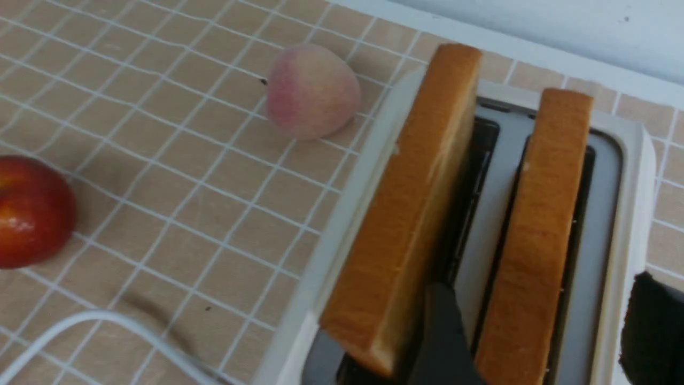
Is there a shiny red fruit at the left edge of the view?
Yes, there is.

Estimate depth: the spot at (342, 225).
194 millimeters

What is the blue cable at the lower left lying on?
The cable is actually white, and it lies on a tan tiled surface with white grid lines.

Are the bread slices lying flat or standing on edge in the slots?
Standing on edge

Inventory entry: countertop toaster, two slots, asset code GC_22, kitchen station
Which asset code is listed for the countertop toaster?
GC_22

